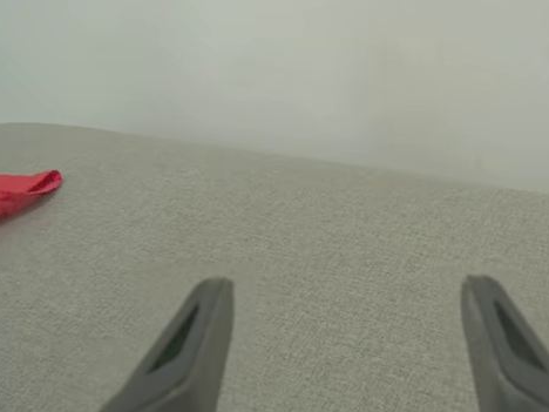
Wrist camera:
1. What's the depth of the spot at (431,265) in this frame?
29.4 centimetres
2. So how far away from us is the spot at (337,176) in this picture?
39.8 centimetres
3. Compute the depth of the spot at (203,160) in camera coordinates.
45.0 centimetres
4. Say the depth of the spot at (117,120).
75.0 centimetres
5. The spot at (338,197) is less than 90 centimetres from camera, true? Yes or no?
Yes
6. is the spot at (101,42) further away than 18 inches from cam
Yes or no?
Yes
